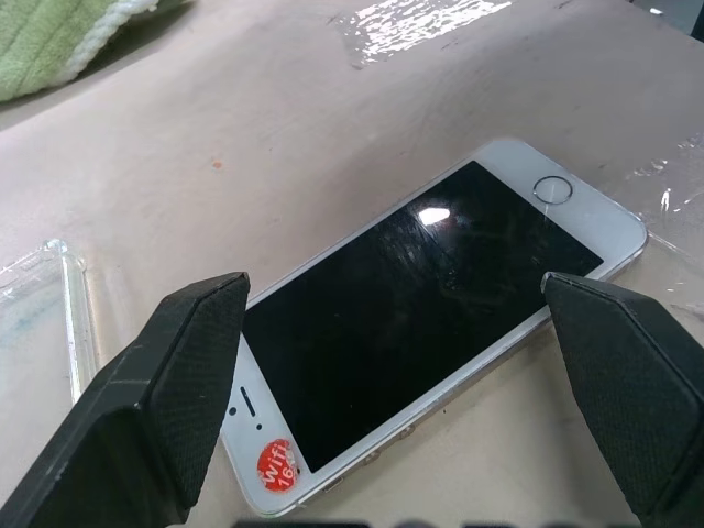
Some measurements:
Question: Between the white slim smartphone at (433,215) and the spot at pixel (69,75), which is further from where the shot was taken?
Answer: the spot at pixel (69,75)

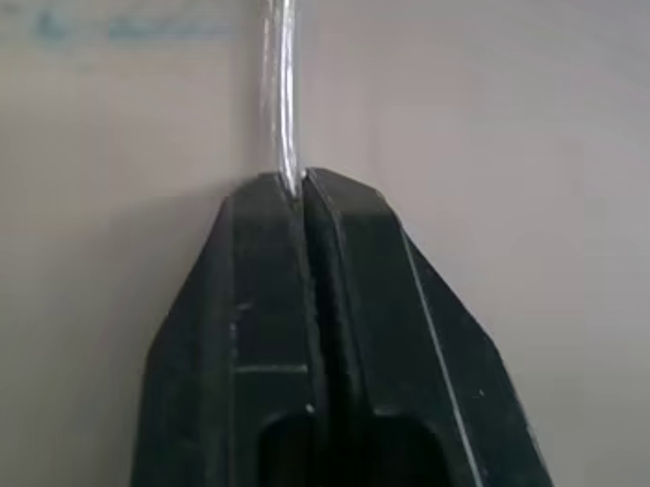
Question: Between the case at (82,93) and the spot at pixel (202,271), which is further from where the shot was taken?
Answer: the case at (82,93)

